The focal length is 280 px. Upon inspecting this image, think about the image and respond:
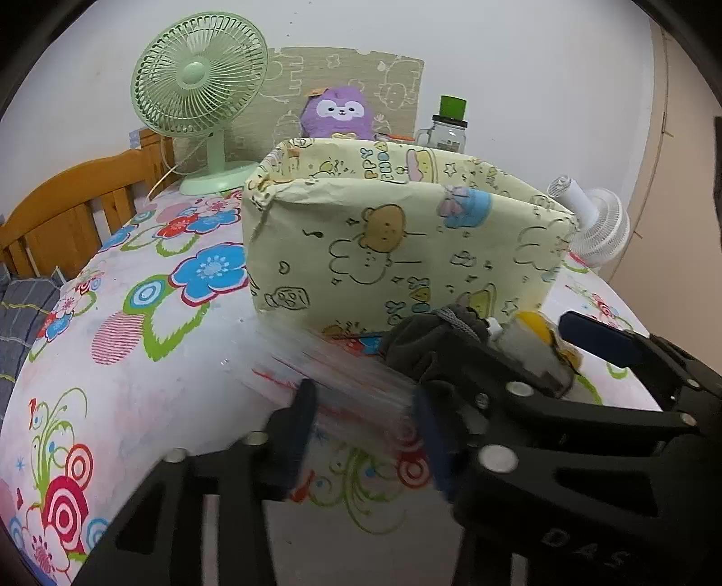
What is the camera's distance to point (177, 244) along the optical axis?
0.248 metres

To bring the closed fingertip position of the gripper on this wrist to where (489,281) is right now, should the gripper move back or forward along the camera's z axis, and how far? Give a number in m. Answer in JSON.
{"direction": "forward", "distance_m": 0.022}

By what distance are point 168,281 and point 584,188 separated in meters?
1.173

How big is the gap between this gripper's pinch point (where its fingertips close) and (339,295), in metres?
0.047

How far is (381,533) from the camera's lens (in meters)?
0.091

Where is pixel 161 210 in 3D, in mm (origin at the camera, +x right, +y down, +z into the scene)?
(-318, -164, 327)

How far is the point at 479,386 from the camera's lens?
0.247ft

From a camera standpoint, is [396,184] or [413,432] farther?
[413,432]

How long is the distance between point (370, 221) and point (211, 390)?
0.400 feet

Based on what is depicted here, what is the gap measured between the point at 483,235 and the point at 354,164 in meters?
0.153

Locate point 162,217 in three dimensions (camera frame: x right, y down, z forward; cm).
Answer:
(-29.3, -14.2, 30.7)

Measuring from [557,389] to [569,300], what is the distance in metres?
0.180

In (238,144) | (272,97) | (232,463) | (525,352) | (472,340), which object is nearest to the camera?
(232,463)

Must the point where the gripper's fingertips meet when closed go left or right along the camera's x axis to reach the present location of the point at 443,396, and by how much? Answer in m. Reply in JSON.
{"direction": "right", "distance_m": 0.029}

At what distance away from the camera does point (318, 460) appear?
0.115 meters

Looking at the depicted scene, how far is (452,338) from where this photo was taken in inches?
3.98

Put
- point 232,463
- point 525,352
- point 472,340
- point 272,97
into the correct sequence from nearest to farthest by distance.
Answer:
point 232,463 < point 472,340 < point 525,352 < point 272,97

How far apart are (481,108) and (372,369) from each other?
0.715 metres

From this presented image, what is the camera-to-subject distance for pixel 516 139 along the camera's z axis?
0.568m

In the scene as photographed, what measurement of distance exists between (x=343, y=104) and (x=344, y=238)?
1.545 ft

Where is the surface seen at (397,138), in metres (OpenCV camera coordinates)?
(0.065, -0.341, 0.456)

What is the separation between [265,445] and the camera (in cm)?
6.8

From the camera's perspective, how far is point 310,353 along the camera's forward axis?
0.505 feet

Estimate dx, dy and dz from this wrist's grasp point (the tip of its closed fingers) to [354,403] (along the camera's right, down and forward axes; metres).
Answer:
(-0.004, 0.010, 0.007)

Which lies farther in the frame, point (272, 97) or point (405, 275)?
point (272, 97)

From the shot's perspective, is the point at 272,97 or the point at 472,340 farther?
the point at 272,97

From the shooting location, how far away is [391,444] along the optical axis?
4.90 inches
